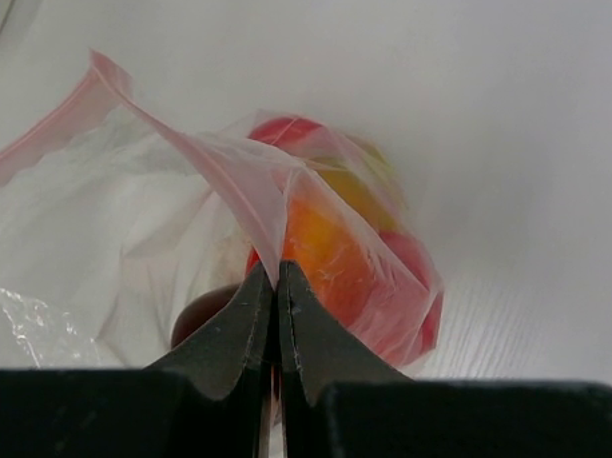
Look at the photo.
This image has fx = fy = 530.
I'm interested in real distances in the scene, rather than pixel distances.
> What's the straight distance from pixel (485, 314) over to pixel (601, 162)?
0.143 m.
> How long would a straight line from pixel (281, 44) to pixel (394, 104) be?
0.105 m.
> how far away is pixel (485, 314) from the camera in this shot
0.395 m.
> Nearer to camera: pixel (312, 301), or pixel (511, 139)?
Pixel (312, 301).
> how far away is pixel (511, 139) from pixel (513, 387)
0.398 m.
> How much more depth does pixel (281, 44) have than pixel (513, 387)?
0.384 m.
